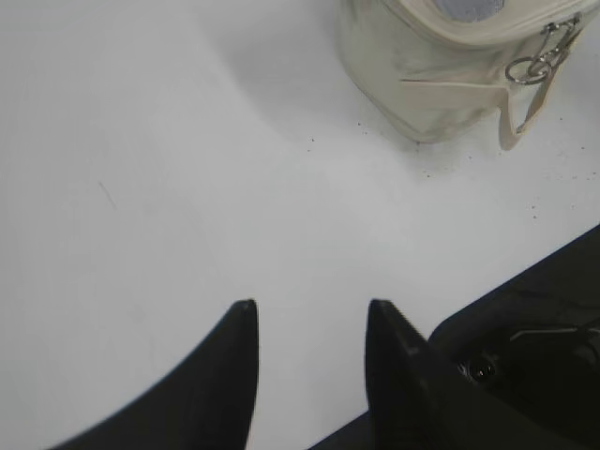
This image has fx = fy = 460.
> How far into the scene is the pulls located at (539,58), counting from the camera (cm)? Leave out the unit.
33.6
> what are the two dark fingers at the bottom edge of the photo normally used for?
they're gripper fingers, used for grasping and picking things up.
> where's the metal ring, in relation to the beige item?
the metal ring is attached to the side of the beige item.
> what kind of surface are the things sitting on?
a plain white, slightly marked surface
